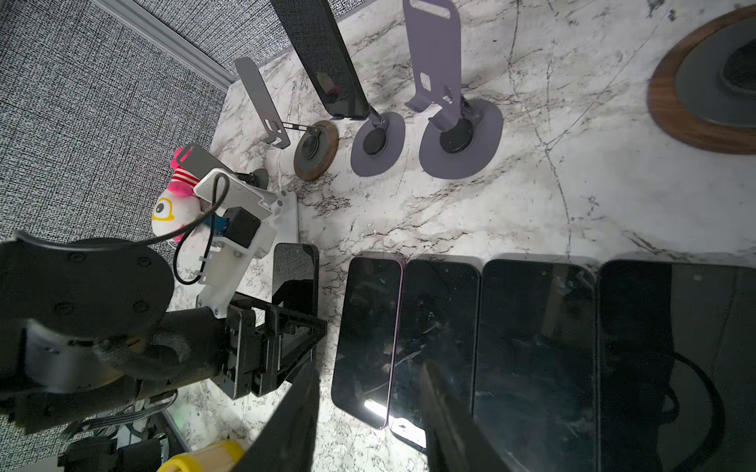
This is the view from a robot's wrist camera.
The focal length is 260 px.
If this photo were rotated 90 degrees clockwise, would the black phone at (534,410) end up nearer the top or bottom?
Bottom.
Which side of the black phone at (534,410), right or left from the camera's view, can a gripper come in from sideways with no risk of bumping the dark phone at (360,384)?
Right.
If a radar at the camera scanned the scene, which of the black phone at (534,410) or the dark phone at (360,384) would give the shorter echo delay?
The black phone.
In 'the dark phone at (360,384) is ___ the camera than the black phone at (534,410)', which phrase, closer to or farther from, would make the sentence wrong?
Closer to.
